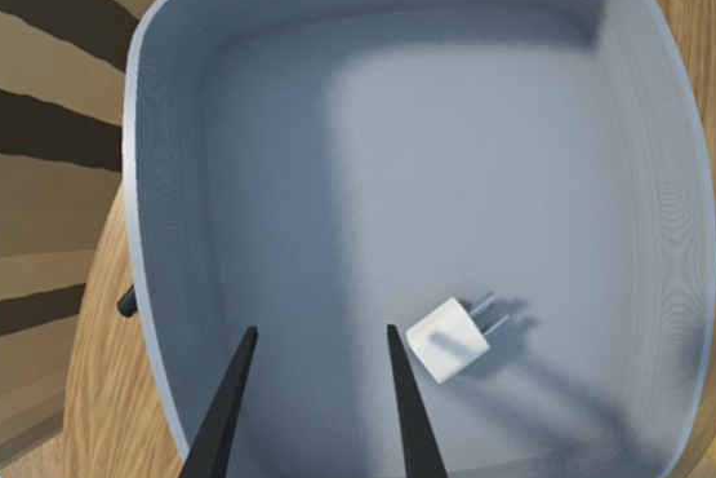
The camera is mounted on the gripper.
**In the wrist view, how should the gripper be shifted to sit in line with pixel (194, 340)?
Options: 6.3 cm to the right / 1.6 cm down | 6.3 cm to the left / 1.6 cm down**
6.3 cm to the left / 1.6 cm down

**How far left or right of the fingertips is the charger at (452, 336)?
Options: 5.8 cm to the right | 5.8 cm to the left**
5.8 cm to the right

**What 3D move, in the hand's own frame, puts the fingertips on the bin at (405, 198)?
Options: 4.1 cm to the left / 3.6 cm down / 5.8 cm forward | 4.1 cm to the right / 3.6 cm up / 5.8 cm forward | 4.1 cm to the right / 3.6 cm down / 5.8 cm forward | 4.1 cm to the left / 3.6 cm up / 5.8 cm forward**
4.1 cm to the right / 3.6 cm up / 5.8 cm forward

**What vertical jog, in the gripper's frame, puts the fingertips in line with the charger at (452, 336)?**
1.0 cm down.

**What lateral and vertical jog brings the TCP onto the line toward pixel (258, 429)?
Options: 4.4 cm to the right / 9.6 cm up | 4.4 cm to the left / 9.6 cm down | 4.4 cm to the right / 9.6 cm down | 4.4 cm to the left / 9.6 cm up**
4.4 cm to the left / 9.6 cm down

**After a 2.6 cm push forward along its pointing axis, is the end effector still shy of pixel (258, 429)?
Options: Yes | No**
No

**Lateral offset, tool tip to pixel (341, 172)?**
0.8 cm to the right.

